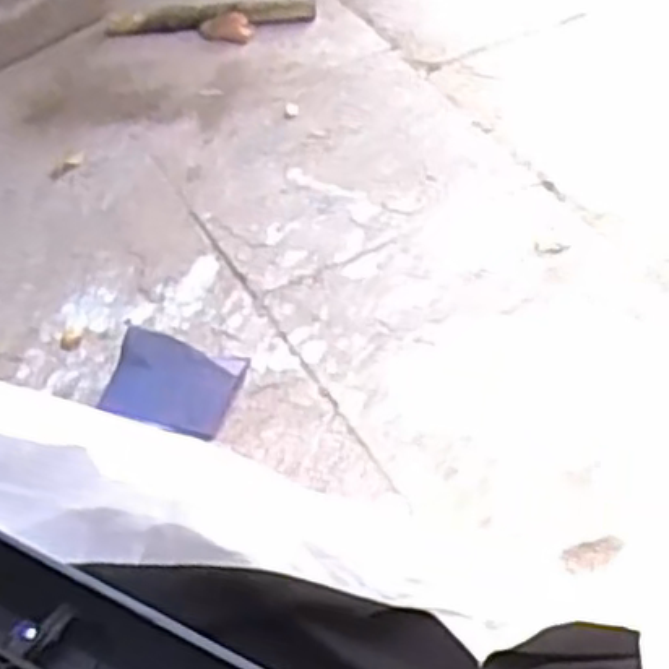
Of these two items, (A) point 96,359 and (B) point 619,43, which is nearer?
(A) point 96,359

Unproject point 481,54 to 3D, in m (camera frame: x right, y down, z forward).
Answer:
(0.220, -0.414, 1.550)

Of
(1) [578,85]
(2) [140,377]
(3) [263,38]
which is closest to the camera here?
(2) [140,377]

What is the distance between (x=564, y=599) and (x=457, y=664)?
5.44 inches

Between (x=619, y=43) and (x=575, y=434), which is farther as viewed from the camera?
(x=619, y=43)

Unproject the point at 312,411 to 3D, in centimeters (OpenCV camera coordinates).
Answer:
(-2.2, 7.9, 104.6)

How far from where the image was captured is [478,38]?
1613 millimetres

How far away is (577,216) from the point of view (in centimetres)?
122.3

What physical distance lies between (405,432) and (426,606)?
0.686 ft

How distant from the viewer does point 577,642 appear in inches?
31.05

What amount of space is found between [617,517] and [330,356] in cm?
35.6

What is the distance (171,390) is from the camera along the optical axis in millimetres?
1066

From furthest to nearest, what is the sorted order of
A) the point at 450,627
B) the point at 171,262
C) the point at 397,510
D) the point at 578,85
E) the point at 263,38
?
the point at 263,38 > the point at 578,85 > the point at 171,262 > the point at 397,510 > the point at 450,627

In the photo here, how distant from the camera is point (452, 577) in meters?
0.86

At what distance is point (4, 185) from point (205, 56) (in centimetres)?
37.4

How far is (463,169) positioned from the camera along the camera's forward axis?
132.2cm

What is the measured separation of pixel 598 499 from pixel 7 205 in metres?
0.87

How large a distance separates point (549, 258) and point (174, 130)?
571 millimetres

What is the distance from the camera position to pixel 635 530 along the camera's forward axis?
89.6 cm

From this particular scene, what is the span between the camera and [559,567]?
0.88 m

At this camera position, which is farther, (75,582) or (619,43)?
(619,43)

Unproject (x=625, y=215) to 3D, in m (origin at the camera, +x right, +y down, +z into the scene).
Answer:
(0.349, -0.143, 1.212)

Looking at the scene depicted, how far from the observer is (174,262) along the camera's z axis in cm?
124.9
